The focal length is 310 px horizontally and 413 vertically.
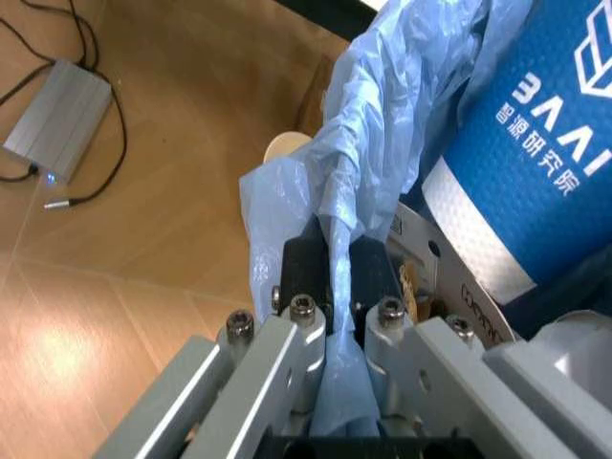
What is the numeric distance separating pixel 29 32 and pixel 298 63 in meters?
0.873

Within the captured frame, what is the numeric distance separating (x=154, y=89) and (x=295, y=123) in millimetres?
462

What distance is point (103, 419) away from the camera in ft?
2.327

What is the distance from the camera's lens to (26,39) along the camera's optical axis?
2.828ft

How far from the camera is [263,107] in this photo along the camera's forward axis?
1156 millimetres

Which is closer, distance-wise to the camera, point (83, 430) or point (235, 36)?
point (83, 430)

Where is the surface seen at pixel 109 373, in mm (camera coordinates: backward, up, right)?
(-737, -256, -465)

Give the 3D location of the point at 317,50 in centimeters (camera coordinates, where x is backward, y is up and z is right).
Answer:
(-137.8, 59.9, 6.0)

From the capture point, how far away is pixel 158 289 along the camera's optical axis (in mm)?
834

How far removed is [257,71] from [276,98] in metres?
0.109

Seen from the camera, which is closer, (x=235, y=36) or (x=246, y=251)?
(x=246, y=251)

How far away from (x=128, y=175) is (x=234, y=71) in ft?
1.584

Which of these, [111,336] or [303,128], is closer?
[111,336]

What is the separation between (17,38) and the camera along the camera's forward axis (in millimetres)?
853

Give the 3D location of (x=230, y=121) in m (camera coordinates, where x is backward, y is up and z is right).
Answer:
(-1.079, 0.282, -0.254)

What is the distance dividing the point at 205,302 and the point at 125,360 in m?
0.215

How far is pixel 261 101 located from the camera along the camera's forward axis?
3.803 feet

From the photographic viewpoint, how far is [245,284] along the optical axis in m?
0.938

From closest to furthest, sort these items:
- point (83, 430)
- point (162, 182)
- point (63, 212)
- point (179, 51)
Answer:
1. point (83, 430)
2. point (63, 212)
3. point (162, 182)
4. point (179, 51)

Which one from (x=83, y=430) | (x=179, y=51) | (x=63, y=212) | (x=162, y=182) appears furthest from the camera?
(x=179, y=51)

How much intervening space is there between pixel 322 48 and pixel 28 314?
124.2 centimetres

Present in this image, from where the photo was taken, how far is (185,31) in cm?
110.1

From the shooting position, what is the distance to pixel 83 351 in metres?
0.726
